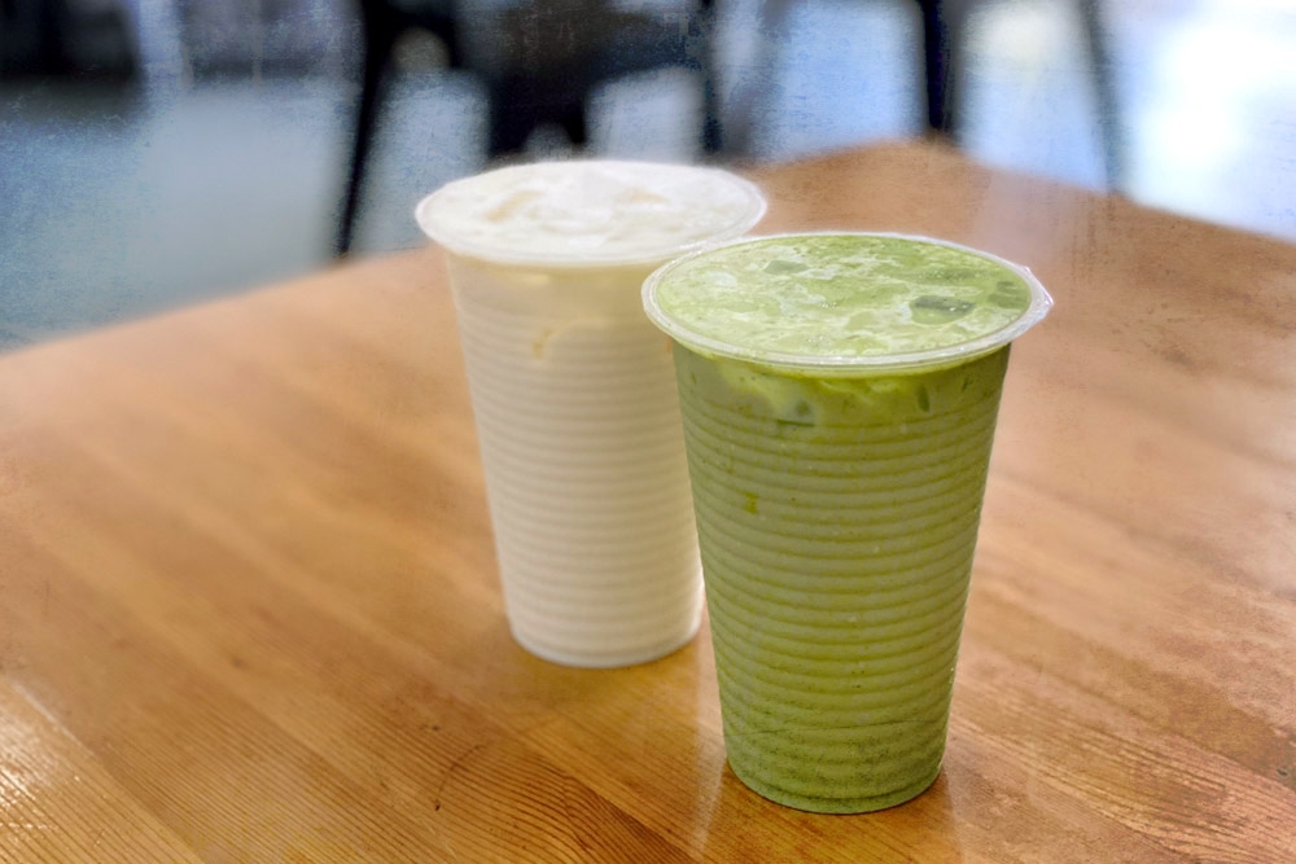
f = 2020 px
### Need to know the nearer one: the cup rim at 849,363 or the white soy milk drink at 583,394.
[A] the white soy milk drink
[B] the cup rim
[B] the cup rim

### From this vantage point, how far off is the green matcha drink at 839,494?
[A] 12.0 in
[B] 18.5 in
[B] 18.5 in

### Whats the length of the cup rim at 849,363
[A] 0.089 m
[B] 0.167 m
[A] 0.089 m

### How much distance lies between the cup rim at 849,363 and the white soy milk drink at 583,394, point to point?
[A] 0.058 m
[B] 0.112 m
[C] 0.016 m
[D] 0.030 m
[B] 0.112 m

